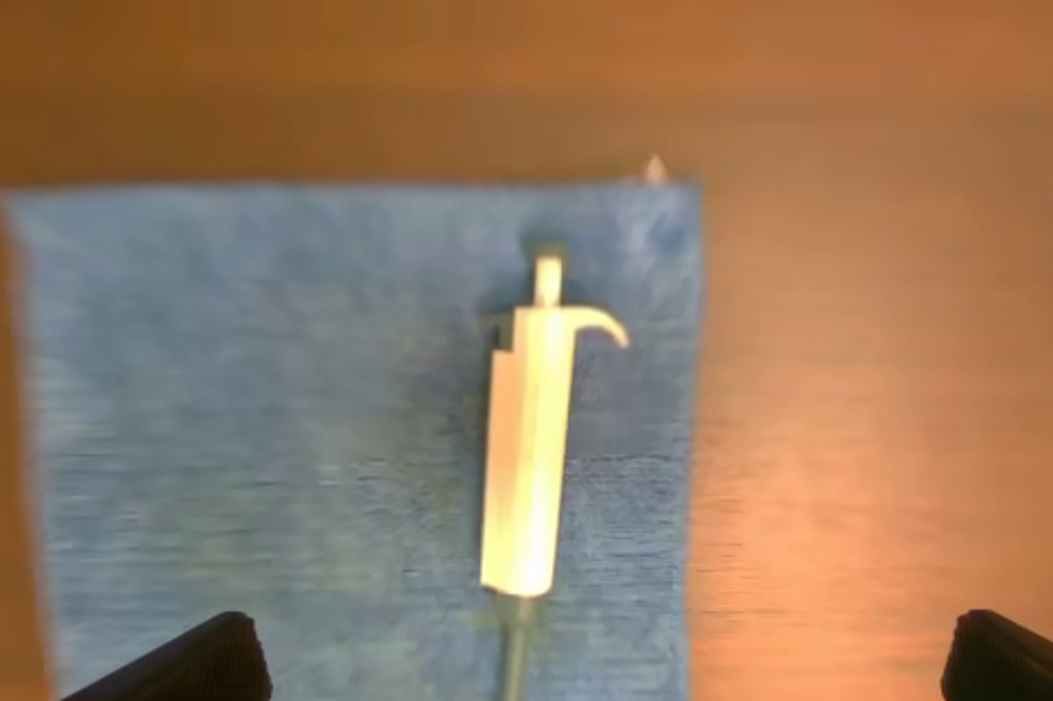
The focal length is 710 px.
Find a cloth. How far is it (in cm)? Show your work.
Position in the image: (261, 335)
Opposite edges: (33, 487), (686, 483)
Size in the image = √((686 - 33)² + (487 - 483)²) = 653 px
Physical size ≈ 30.1 cm
Distance = focal length × physical size / size in the image = 710 × 30.1 / 653 = 32.7 cm
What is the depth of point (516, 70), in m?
0.312
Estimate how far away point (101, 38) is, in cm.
31.0
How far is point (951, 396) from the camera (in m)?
0.325
